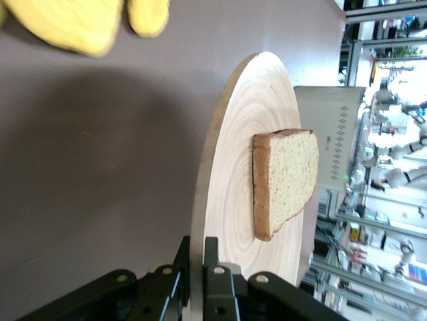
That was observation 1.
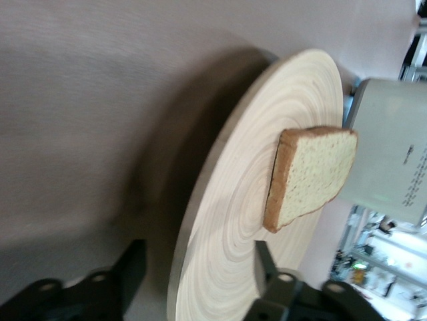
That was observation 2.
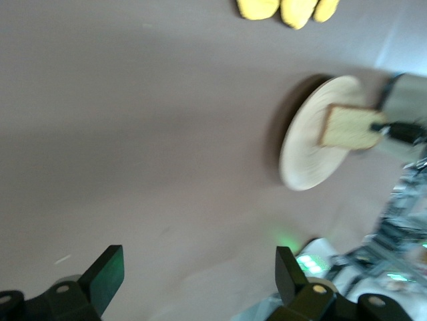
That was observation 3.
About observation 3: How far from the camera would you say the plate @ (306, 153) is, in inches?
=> 26.8
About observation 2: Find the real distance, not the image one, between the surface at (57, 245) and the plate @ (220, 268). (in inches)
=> 5.6
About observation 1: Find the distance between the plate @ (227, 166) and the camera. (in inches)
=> 8.2
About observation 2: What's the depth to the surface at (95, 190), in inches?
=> 5.2
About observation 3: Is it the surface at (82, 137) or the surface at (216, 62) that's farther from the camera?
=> surface at (216, 62)
